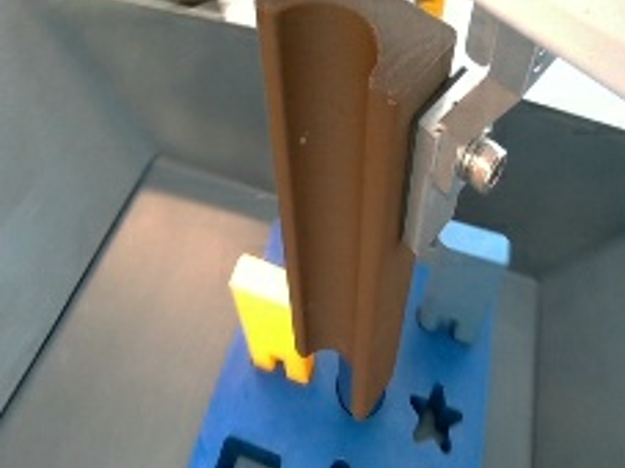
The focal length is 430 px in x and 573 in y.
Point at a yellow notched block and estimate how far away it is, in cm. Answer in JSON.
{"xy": [257, 287], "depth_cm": 30.2}
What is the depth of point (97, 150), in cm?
50.9
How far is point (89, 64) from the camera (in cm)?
51.9
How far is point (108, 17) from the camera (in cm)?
47.6
